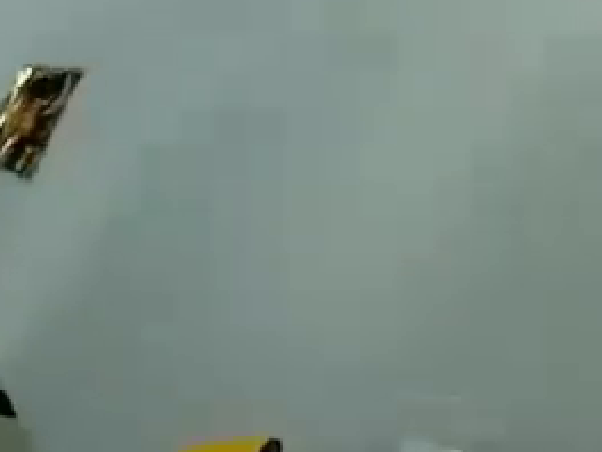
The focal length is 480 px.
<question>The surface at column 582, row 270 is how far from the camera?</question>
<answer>5.4 inches.</answer>
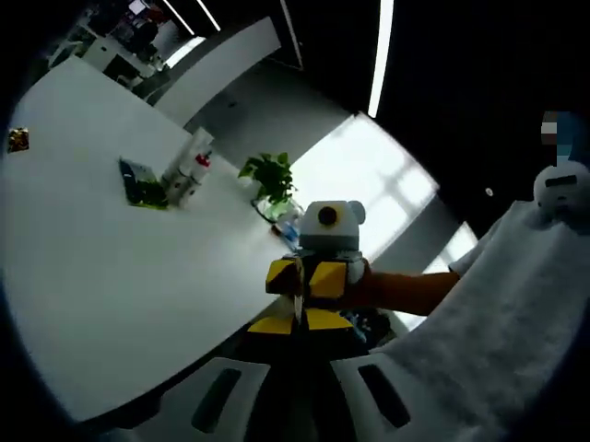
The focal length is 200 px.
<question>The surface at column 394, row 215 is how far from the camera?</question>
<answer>96.6 inches.</answer>
